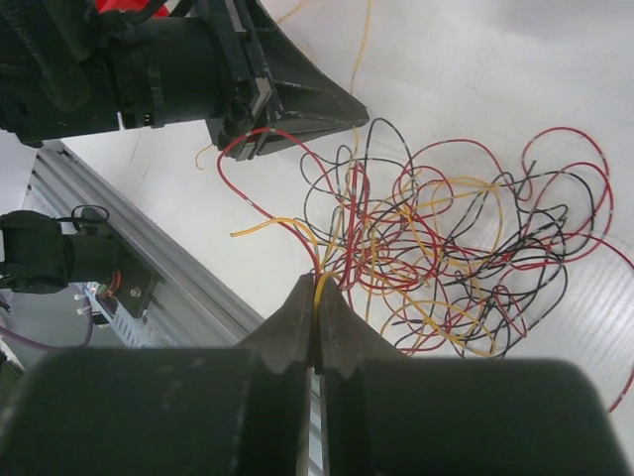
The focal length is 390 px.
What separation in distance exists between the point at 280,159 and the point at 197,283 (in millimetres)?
179

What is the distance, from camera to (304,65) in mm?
258

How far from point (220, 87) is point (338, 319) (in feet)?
0.581

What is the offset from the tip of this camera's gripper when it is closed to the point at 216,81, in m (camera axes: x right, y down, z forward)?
(-0.059, -0.107, 0.071)

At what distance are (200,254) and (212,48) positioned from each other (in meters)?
0.282

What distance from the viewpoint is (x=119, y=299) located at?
0.515 meters

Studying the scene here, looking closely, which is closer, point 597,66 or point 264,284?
point 597,66

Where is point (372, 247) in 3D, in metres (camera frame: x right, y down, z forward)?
(0.045, 0.008, 0.343)

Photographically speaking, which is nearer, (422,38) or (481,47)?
(481,47)

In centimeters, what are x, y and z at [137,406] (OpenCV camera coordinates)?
(-1.5, 1.4, 3.1)

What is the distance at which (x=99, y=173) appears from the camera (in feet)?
1.894

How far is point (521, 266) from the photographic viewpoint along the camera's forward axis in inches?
11.29

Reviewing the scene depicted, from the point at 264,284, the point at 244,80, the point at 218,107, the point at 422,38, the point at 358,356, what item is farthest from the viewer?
the point at 264,284

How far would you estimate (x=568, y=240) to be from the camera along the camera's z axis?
0.897ft

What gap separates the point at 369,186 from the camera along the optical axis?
1.146 feet

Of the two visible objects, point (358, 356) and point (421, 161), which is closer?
point (358, 356)

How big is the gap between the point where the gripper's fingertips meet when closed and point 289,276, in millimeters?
241

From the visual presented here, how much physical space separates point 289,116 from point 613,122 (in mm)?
222

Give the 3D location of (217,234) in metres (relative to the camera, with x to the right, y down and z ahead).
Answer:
(-0.120, -0.004, 0.441)

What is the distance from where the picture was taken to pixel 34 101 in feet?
0.622

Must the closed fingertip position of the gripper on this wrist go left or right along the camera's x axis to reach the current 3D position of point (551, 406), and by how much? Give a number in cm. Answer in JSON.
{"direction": "right", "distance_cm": 2.0}

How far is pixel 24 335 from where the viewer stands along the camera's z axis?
2.191 feet

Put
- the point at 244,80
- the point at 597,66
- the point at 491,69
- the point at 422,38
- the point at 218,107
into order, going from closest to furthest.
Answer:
the point at 244,80
the point at 218,107
the point at 597,66
the point at 491,69
the point at 422,38

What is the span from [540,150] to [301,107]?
181 millimetres

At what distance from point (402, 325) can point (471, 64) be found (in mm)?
222

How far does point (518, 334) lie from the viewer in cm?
28.6

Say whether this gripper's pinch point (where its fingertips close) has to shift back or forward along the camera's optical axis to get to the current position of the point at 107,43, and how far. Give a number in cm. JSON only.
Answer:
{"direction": "forward", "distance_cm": 4.0}
